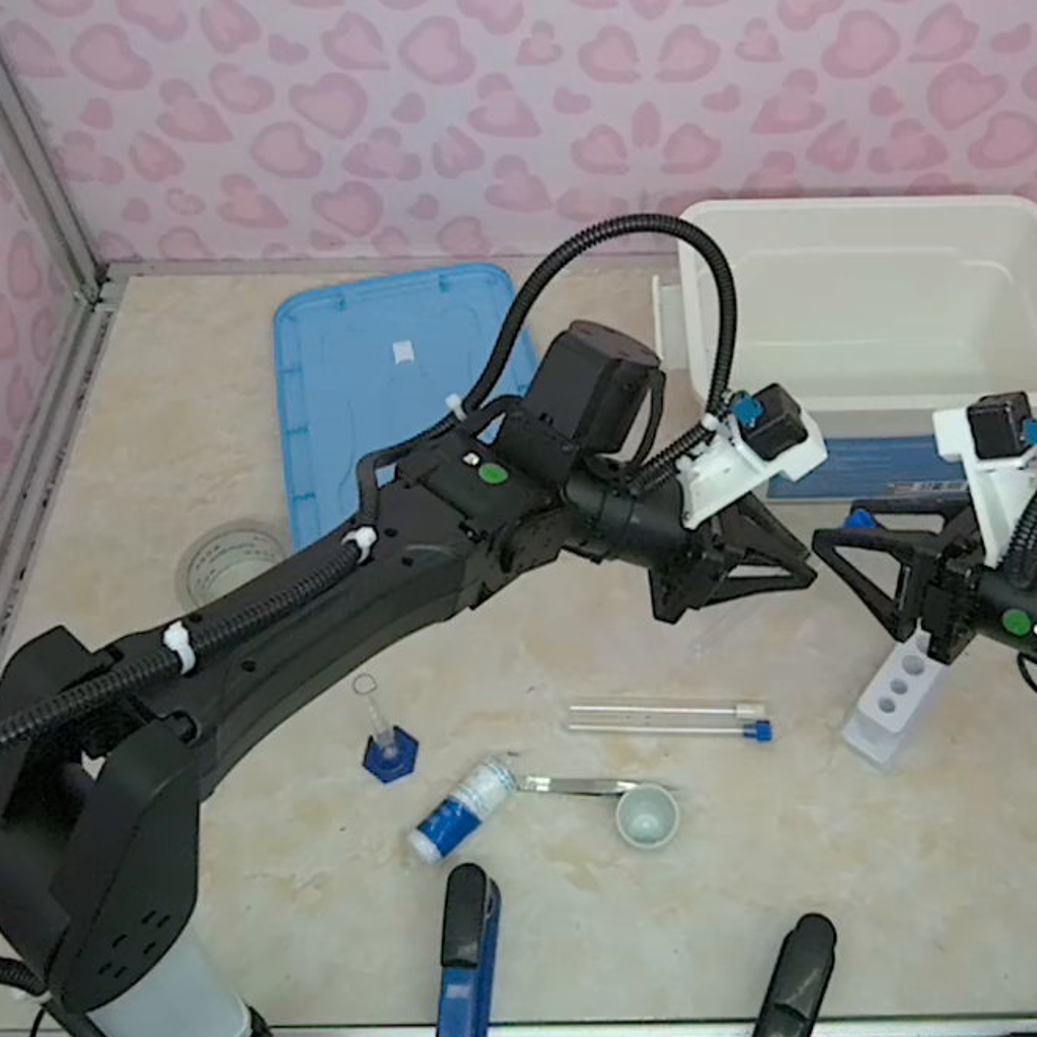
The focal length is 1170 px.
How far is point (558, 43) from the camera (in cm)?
107.0
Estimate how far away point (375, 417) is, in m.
1.096
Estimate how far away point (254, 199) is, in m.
1.204
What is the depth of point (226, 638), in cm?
49.0
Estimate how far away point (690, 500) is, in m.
0.697
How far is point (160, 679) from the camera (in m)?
0.469
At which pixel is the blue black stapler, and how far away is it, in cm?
(469, 948), 76.6 cm
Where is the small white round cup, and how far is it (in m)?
(647, 816), 0.856 m
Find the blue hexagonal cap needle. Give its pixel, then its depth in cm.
(387, 754), 89.4 cm
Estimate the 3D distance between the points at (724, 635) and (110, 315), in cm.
70.9
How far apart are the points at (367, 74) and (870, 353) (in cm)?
55.5
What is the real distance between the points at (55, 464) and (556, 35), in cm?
61.4
